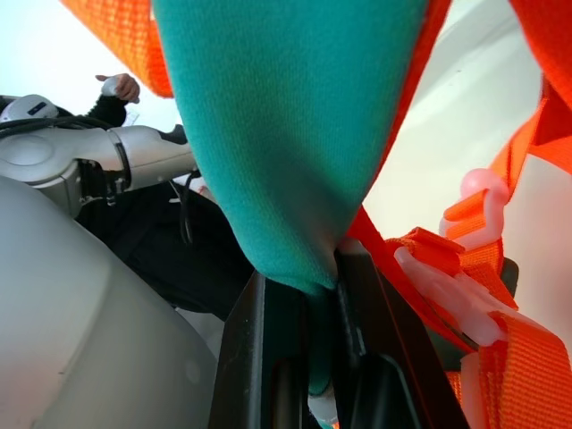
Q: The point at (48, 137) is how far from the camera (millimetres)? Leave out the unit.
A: 298
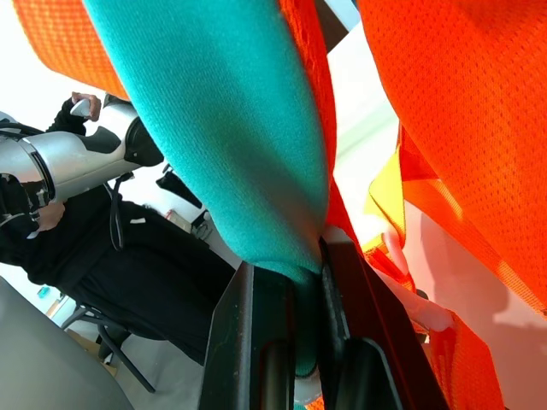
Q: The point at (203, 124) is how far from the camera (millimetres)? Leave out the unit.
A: 61
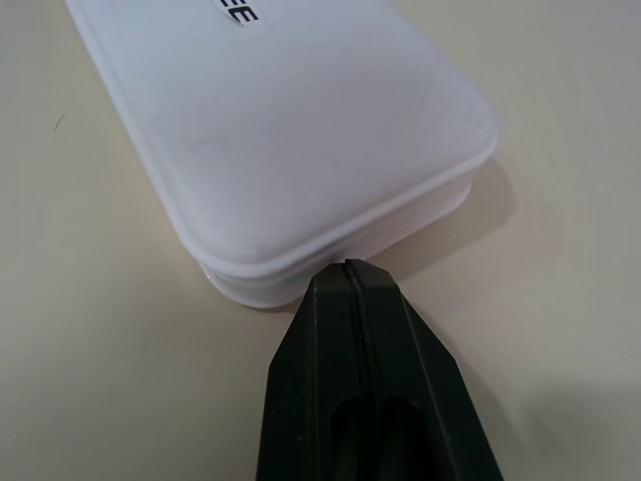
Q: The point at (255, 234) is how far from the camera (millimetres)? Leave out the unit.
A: 80
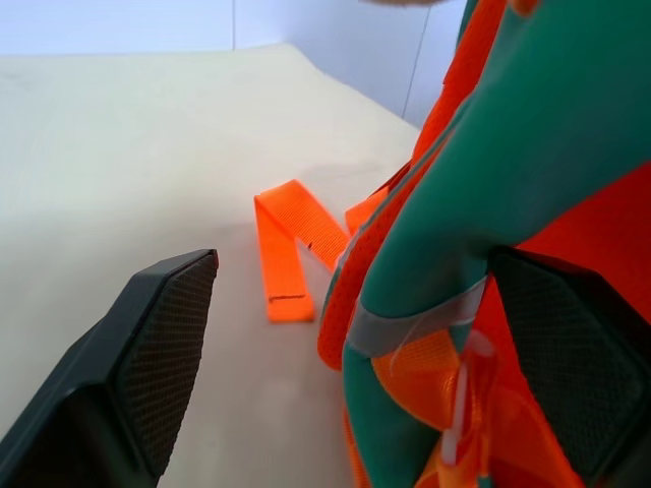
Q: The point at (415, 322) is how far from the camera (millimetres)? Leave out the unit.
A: 97
